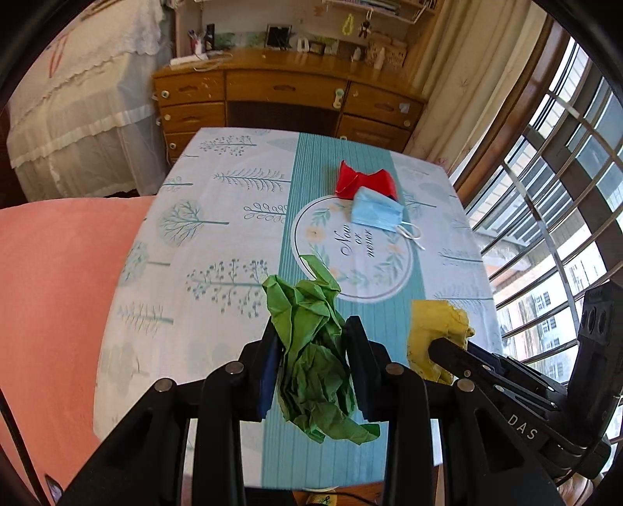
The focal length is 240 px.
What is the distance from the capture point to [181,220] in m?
0.345

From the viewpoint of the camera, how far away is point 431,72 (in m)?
0.698

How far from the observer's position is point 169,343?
0.253 meters

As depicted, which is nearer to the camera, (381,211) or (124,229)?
(381,211)

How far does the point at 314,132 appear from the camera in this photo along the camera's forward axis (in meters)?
0.945

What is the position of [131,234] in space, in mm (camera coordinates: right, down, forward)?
(-430, -70, 458)

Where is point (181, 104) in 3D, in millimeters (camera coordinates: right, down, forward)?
(-562, -690, 761)

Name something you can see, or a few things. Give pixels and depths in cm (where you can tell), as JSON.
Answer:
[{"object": "barred window", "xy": [564, 194]}, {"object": "crumpled green paper", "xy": [311, 357], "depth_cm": 9.6}, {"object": "wooden desk", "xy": [288, 93], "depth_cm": 78.0}]

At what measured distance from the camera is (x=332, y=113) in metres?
0.864

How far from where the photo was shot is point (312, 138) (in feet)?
1.671

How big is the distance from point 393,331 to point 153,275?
348 mm

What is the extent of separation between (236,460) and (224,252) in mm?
313

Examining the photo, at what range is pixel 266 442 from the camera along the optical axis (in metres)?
0.216

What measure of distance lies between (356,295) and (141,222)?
1.724ft

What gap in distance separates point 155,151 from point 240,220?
42.27 inches

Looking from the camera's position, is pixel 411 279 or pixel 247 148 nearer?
pixel 411 279

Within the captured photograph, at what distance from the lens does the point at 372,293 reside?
0.336m
